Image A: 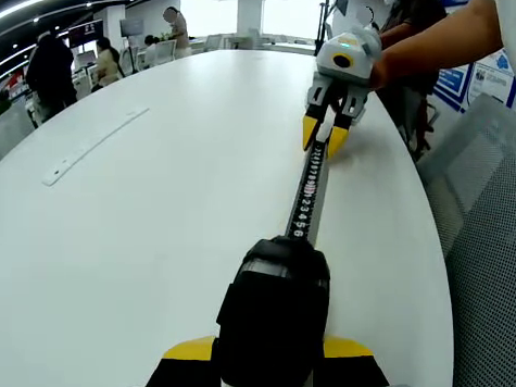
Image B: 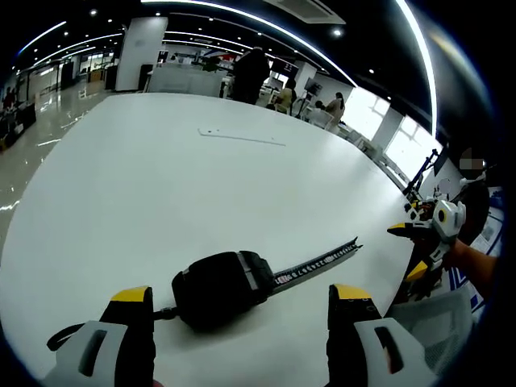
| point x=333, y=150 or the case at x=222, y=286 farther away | point x=333, y=150 |
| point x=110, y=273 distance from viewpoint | 133 mm |
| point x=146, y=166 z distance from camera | 267 mm |
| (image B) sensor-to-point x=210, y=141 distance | 395 mm |
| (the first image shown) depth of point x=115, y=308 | 153 mm |
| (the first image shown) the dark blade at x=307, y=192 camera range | 255 mm |
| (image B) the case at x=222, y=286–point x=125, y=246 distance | 142 mm |
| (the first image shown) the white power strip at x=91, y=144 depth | 392 mm |
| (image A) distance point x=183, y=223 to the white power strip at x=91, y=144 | 358 mm |
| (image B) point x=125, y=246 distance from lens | 163 mm |
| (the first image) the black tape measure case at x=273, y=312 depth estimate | 84 mm |
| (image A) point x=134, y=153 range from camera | 338 mm |
